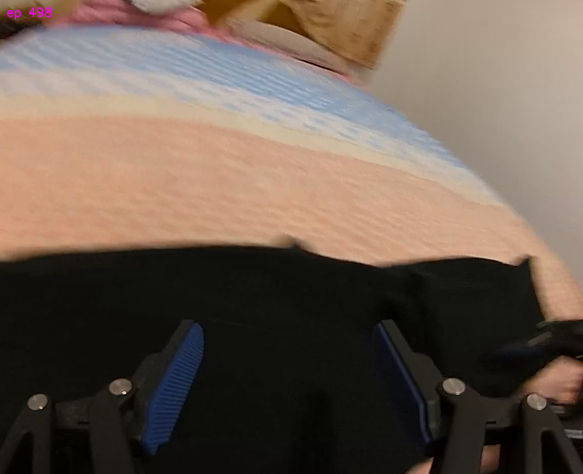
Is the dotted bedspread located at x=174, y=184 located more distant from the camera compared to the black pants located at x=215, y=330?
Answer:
Yes.
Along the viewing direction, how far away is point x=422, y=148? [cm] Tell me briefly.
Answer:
That's 79 centimeters.
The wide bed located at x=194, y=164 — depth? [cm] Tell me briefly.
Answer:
Close to 29 centimeters.
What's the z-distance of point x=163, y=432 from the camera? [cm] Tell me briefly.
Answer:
Its depth is about 7 centimeters.
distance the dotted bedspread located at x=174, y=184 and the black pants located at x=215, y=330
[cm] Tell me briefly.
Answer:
It comes to 16 centimeters.
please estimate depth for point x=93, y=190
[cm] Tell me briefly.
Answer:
The depth is 21 centimeters.
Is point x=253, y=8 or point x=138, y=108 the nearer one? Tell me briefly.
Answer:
Point x=138, y=108 is nearer.
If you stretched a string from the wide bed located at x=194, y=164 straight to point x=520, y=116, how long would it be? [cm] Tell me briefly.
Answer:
About 172 centimeters, straight-line.
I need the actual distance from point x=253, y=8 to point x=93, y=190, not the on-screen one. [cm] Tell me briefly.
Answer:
Around 166 centimeters, point to point.
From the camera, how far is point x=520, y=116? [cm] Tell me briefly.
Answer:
It's 123 centimeters away.
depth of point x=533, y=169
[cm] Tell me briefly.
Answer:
About 119 centimeters.
